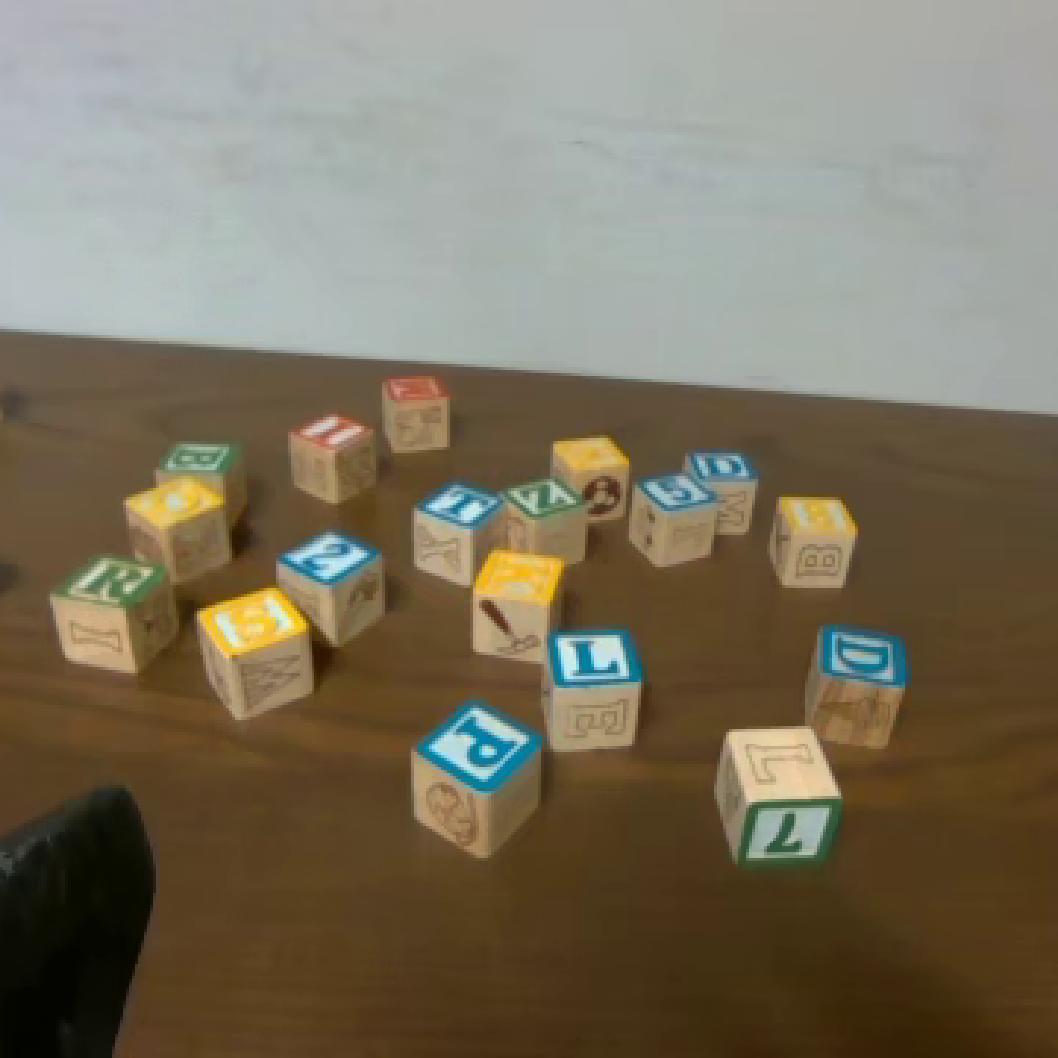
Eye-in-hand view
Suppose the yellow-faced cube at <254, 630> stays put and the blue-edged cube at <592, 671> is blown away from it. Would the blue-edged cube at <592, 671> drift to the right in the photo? Yes
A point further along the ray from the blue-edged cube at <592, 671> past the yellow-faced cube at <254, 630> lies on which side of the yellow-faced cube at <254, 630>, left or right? Left
